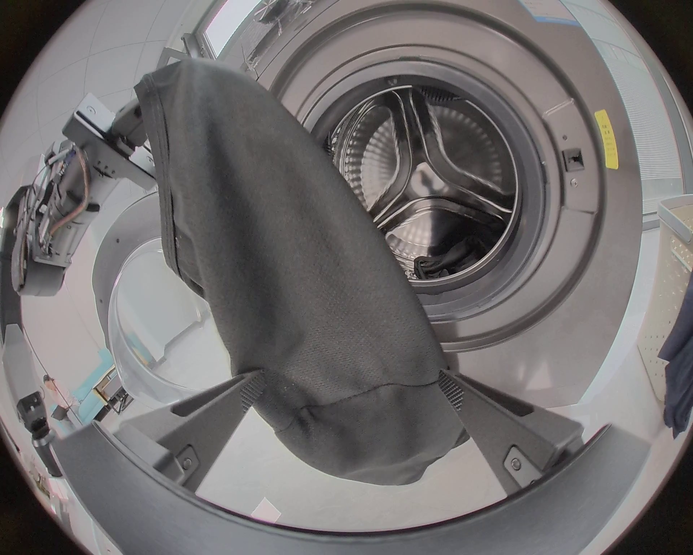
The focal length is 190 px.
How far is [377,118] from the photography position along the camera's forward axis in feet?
1.26

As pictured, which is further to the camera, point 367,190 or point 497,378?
point 367,190

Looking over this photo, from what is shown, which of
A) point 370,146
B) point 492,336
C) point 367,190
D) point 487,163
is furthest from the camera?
point 367,190

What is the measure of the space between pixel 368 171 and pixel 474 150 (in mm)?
273

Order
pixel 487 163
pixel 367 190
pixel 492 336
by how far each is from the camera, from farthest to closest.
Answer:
pixel 367 190 → pixel 487 163 → pixel 492 336

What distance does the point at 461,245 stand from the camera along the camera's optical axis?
343 mm

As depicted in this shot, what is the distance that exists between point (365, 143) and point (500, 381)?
2.008 feet

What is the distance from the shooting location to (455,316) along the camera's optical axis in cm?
23.6

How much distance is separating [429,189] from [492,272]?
28.0cm

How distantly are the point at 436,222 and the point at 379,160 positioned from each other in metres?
0.22

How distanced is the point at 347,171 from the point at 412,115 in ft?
0.76

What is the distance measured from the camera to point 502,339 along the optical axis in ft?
0.68

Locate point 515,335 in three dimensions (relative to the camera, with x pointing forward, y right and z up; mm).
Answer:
(194, 228, -79)

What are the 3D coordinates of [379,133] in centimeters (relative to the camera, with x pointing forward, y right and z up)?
(40.3, 8.2, 36.6)

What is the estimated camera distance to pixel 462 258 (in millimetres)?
341

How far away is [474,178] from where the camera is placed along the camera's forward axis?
1.131 ft

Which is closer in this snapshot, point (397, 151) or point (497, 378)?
point (497, 378)

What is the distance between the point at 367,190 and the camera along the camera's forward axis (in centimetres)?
50.3

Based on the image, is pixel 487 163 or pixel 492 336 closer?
pixel 492 336

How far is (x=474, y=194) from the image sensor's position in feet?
1.18

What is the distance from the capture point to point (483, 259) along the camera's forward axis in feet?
0.80

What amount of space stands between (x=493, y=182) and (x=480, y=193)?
0.04m

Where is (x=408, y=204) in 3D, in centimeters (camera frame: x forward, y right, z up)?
(44.8, 15.8, 18.7)
